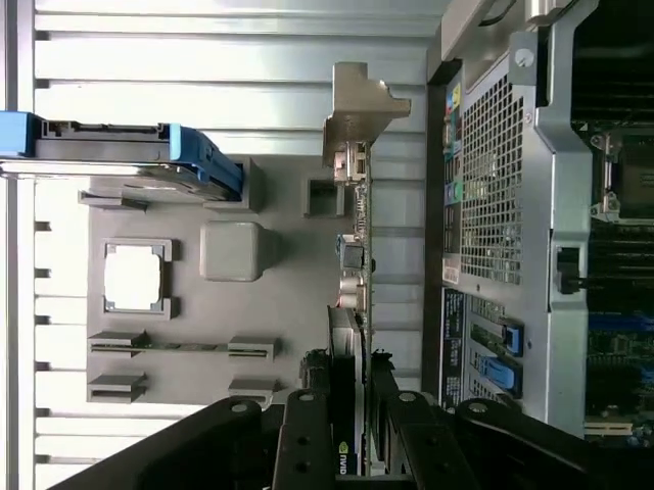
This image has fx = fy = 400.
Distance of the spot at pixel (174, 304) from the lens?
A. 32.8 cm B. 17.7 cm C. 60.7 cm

A

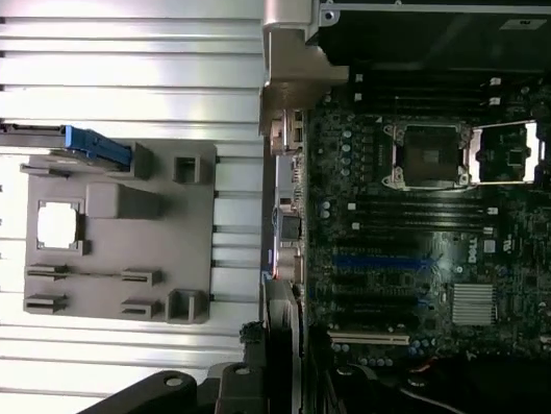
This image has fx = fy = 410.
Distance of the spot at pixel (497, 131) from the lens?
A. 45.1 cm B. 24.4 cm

A

